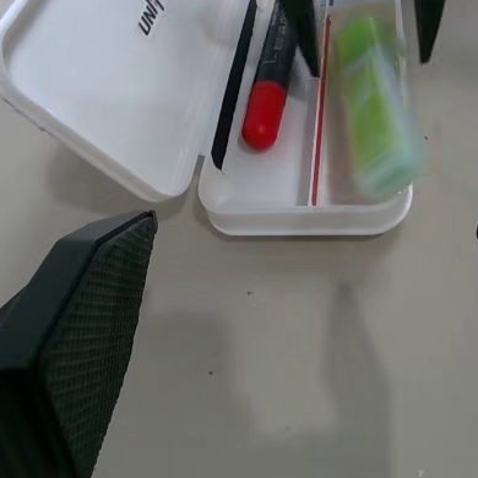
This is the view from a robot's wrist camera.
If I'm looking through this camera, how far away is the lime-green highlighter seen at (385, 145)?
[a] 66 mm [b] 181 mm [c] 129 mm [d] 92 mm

b

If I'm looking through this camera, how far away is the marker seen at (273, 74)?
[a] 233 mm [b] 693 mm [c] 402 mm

a

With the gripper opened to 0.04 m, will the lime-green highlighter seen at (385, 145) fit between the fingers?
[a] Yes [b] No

a

